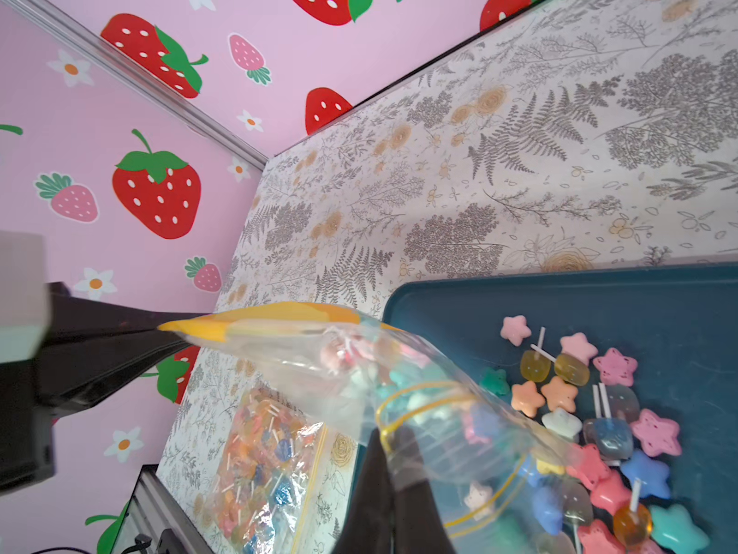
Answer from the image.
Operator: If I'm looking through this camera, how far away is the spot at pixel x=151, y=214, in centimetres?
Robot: About 73.0 cm from the camera.
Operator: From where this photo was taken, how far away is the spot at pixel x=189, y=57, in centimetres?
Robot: Around 64.9 cm.
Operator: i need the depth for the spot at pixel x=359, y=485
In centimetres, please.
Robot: I'd estimate 7.2 cm.
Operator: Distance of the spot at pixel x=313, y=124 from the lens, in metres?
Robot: Looks like 0.737 m.
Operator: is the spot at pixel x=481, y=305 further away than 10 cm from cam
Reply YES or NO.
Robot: YES
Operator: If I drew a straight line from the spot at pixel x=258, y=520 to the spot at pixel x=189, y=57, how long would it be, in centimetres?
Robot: It comes to 77.2 cm.
